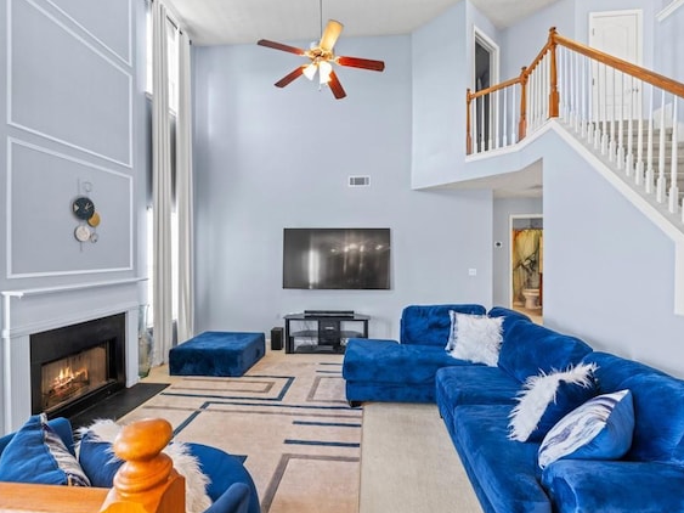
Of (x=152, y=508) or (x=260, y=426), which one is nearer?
(x=152, y=508)

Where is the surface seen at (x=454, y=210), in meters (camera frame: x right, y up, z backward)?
(1.64, 0.66, -5.75)

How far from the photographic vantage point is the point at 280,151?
5893mm

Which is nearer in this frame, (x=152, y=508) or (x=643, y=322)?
(x=152, y=508)

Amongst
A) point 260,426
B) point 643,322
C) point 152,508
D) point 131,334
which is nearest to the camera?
point 152,508

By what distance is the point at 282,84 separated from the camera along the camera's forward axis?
13.5 feet

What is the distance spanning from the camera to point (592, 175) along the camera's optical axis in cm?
295

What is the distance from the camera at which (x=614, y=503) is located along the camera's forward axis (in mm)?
1376

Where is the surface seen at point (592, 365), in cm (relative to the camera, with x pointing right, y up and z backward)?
(131, -57, -208)

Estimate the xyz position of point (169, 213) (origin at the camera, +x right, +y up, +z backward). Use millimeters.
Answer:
(-2136, 533, -4881)

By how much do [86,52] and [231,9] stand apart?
7.80 ft

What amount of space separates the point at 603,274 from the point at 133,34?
190 inches

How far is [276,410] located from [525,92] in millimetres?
4283

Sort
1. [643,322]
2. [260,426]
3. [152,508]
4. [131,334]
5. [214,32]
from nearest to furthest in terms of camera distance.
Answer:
[152,508]
[643,322]
[260,426]
[131,334]
[214,32]

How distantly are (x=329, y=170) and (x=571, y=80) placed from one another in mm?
3191

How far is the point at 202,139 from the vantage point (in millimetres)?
5935

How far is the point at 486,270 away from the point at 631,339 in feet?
10.5

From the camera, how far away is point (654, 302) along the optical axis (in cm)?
236

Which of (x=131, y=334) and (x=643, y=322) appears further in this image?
(x=131, y=334)

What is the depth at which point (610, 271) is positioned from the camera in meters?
2.75

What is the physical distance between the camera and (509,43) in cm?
574

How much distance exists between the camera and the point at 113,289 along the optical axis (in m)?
3.74

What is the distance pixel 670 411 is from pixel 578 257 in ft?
5.73
